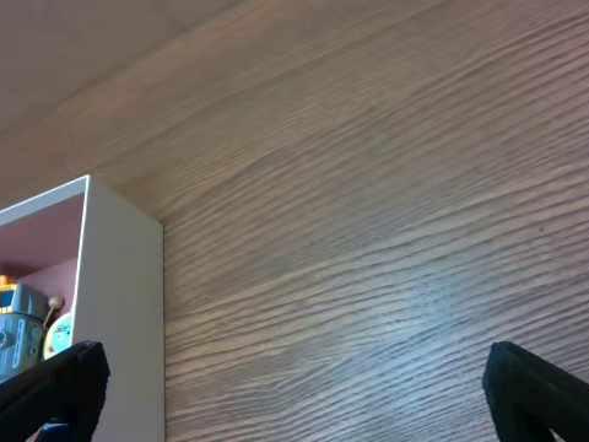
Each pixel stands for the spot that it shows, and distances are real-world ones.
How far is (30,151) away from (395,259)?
49.3 centimetres

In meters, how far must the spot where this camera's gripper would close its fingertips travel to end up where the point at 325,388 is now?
0.183

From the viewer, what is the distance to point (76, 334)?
0.770ft

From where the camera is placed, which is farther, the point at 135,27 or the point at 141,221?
the point at 135,27

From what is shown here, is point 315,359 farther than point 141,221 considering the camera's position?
No

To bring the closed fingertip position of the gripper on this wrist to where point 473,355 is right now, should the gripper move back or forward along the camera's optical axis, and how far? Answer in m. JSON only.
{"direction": "forward", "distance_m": 0.145}

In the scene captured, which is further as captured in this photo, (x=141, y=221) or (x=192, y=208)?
(x=192, y=208)

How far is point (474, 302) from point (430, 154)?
0.119 meters

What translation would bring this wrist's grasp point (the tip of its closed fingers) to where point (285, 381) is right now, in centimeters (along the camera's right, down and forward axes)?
(-0.5, 7.5, 17.7)

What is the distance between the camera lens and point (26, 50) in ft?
1.553

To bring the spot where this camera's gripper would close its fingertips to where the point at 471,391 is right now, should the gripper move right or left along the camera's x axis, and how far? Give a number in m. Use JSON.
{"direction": "right", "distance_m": 0.105}

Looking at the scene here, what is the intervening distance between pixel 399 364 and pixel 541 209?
0.139 m

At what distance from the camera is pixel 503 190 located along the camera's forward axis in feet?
0.914

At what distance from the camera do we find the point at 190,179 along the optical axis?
0.388 meters

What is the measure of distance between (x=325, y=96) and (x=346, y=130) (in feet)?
0.162

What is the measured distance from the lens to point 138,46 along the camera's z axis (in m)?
0.505

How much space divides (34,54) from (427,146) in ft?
1.567

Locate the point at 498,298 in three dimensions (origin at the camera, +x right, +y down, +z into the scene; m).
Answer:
(0.128, 0.049, 0.249)

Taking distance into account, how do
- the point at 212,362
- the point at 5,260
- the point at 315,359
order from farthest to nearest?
the point at 5,260 > the point at 212,362 > the point at 315,359

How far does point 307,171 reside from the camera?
34.4 cm

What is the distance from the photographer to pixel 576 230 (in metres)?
0.252

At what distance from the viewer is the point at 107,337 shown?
0.258 meters

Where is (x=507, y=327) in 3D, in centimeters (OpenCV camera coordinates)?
(12.9, 6.4, 24.1)

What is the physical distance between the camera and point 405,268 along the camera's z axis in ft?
0.911

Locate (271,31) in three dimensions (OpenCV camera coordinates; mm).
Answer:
(-26, -215, 449)

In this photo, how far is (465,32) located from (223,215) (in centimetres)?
26.9

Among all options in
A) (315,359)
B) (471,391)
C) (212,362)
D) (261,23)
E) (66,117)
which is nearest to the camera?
(471,391)
